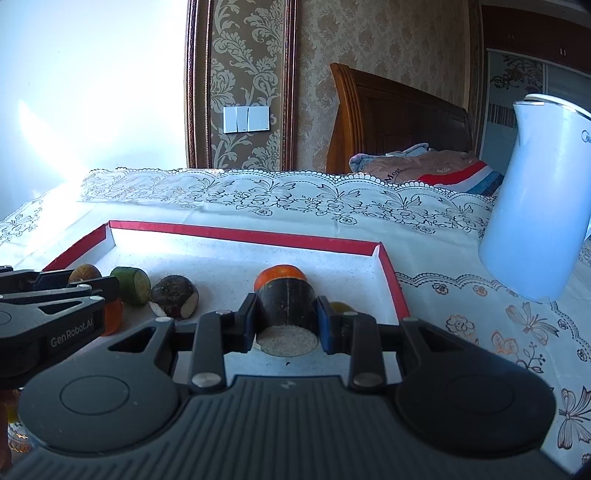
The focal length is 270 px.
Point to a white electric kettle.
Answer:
[536, 207]

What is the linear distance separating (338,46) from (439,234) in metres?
1.103

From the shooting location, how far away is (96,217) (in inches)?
14.92

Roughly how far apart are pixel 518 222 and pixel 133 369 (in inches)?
14.37

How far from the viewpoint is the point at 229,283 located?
0.834 feet

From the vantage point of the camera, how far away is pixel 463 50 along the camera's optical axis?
5.791ft

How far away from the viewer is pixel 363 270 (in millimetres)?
275

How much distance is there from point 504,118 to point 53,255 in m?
4.010

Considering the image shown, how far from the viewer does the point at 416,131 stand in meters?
1.453

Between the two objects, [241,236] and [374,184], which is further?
[374,184]

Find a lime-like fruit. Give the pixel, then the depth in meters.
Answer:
(130,284), 0.208 meters

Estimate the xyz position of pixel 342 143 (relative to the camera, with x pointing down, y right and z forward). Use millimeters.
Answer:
(-399, 246, 1157)

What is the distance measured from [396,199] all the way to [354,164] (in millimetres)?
673

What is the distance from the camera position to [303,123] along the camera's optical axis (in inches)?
43.70

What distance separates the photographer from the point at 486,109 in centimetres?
251.7

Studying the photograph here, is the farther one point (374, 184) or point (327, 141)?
point (327, 141)

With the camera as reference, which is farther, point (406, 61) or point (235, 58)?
point (406, 61)

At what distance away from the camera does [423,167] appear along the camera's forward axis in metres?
1.114

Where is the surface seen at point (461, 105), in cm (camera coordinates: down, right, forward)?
(-122.9, 167.3, 203.7)
